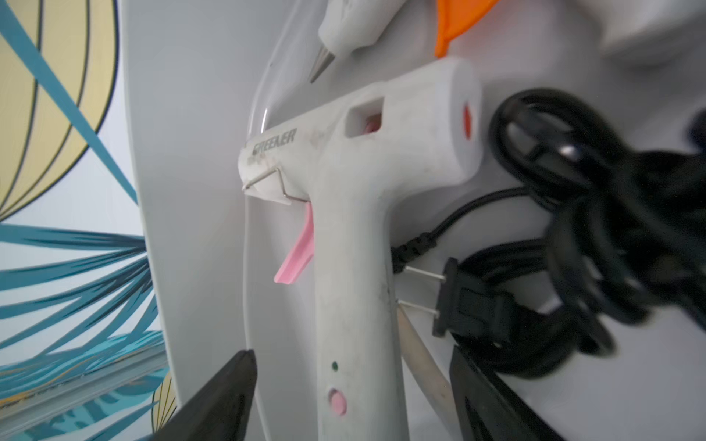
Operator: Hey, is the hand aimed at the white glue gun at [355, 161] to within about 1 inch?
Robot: No.
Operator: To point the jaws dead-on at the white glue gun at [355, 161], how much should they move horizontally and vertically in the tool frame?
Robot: Go 1 millimetre to the right and 63 millimetres up.
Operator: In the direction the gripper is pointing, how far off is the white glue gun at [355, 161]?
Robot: 35 millimetres more.
